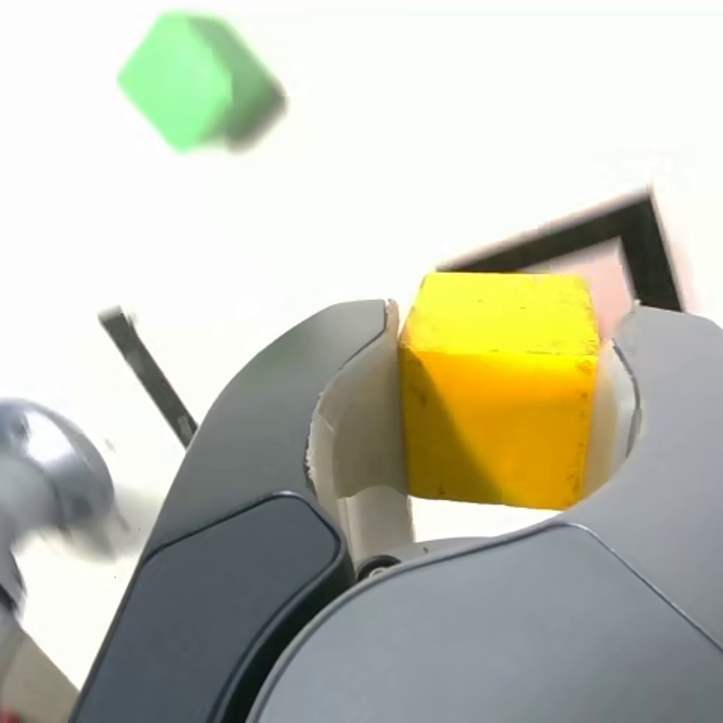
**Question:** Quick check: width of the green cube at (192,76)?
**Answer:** 58 millimetres

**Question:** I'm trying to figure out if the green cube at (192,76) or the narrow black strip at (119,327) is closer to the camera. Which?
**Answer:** The green cube

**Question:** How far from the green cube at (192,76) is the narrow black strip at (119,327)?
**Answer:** 164 millimetres

